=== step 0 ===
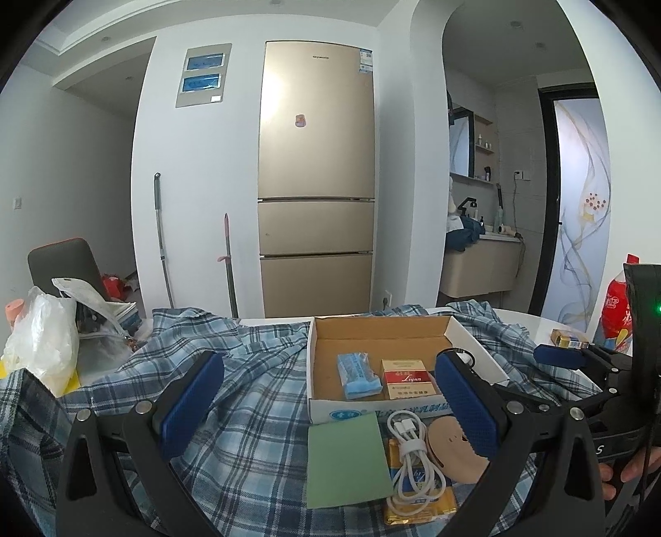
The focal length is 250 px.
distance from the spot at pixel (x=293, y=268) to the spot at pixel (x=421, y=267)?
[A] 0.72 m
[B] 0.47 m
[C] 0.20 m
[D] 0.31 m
[A]
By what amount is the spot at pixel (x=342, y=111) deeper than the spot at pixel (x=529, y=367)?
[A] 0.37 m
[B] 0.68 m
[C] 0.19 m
[B]
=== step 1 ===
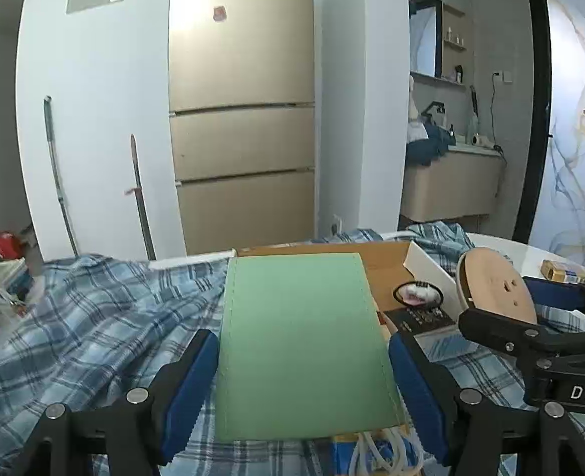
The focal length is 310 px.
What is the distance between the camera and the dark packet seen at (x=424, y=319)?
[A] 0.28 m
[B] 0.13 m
[A]
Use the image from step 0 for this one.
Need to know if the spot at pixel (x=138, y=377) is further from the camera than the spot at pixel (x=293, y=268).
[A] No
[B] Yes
[A]
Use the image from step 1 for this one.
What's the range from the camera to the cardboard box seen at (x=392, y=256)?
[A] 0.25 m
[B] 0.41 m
[B]
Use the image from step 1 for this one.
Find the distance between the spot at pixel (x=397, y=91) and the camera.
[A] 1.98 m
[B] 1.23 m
[B]
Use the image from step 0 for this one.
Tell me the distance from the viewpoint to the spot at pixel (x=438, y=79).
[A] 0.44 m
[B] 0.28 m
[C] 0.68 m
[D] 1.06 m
[D]
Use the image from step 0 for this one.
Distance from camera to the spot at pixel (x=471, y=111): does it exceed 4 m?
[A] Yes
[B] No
[B]
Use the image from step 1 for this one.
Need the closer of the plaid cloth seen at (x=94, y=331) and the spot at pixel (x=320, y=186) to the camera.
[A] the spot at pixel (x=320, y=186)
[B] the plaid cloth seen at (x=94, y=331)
[B]
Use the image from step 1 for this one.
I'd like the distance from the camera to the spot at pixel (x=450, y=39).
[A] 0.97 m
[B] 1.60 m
[B]
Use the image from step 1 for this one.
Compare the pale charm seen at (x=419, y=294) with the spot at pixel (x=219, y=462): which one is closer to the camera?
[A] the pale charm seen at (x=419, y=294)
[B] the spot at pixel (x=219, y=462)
[B]
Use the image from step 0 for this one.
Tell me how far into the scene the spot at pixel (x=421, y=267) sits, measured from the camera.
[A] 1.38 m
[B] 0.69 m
[A]
